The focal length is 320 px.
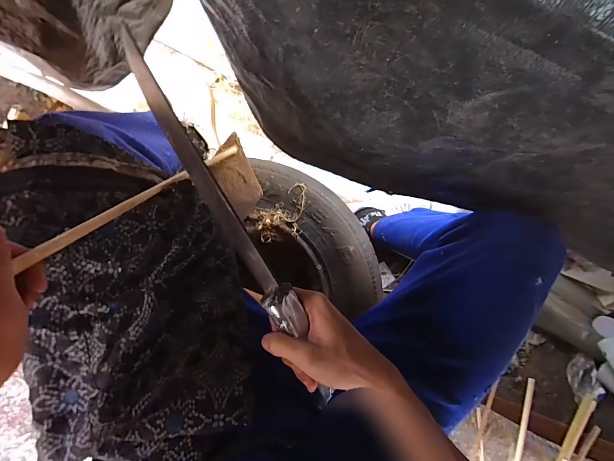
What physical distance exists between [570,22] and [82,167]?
0.41 metres

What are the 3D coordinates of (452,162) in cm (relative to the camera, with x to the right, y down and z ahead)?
(17.2, -8.0, 37.8)

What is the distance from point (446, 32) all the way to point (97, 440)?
1.429ft

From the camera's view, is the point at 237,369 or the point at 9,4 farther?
the point at 9,4

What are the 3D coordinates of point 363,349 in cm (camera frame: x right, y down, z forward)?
(5.2, 11.0, 29.7)

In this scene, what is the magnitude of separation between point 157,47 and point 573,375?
1.63m

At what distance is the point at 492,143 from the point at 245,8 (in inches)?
9.78

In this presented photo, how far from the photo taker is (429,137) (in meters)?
0.31

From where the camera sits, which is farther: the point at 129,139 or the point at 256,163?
the point at 256,163

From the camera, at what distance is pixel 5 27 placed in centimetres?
48.6

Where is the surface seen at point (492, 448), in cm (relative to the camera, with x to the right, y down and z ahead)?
(28.2, 33.0, 48.6)

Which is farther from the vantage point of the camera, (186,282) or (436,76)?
(186,282)

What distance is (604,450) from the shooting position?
1.738 ft

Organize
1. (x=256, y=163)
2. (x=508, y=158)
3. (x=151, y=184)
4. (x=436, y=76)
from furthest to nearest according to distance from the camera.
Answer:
(x=256, y=163), (x=151, y=184), (x=508, y=158), (x=436, y=76)

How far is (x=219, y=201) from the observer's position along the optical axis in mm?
305

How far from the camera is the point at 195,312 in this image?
319mm

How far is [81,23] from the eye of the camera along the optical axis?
19.73 inches

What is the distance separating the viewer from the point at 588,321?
0.95 metres

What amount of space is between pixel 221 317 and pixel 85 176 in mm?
207

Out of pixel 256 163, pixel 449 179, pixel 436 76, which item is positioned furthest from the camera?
pixel 256 163

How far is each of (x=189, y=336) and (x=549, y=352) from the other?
1.17 m

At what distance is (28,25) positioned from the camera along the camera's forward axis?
1.600 ft

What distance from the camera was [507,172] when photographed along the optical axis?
0.37 m
